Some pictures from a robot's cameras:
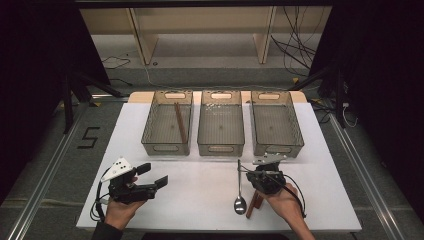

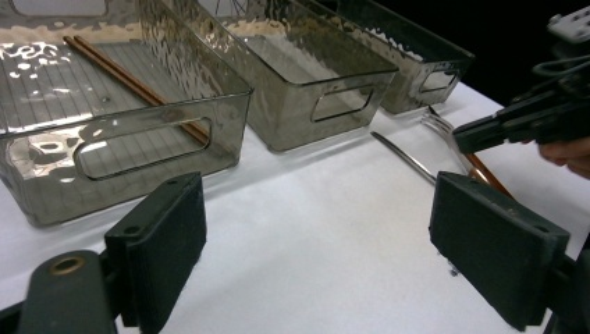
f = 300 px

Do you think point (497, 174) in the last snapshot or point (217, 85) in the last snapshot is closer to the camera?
Point (217, 85) in the last snapshot.
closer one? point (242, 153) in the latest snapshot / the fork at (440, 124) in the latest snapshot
Point (242, 153) in the latest snapshot.
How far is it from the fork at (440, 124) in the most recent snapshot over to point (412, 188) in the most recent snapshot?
14.9 centimeters.
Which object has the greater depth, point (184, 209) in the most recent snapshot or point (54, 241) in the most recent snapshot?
Point (54, 241) in the most recent snapshot.
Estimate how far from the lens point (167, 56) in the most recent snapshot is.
33.3 centimeters.
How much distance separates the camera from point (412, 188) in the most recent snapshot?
30.6 centimeters.
